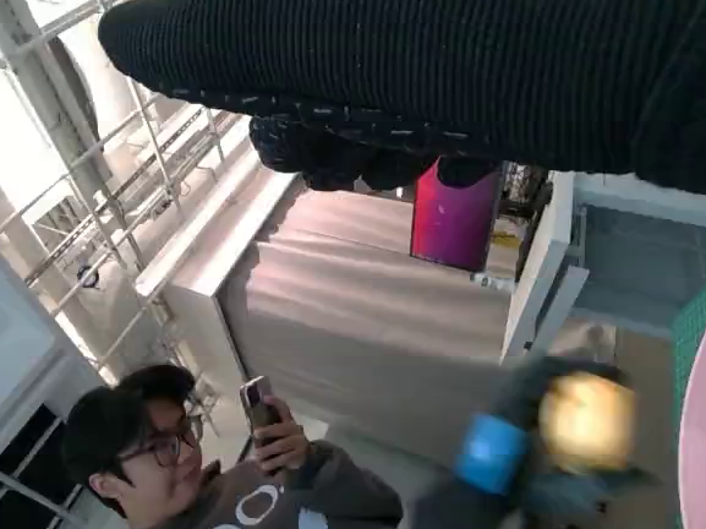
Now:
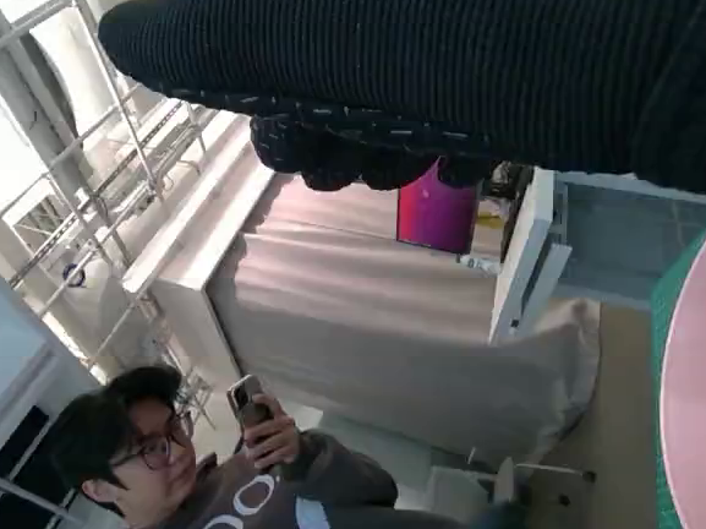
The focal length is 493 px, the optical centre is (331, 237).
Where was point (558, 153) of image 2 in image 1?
on the gripper
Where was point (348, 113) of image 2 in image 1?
on the gripper
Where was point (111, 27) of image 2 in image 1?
on the gripper
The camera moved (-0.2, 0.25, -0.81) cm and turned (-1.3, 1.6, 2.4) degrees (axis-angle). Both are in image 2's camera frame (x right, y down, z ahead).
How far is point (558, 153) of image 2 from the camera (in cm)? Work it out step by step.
Same point in image 1: it moves with the camera, so can't triangulate
Depth by eye: about 6.7 cm
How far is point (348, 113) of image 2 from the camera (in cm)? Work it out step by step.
Same point in image 1: it moves with the camera, so can't triangulate
Depth by eye: about 7.5 cm
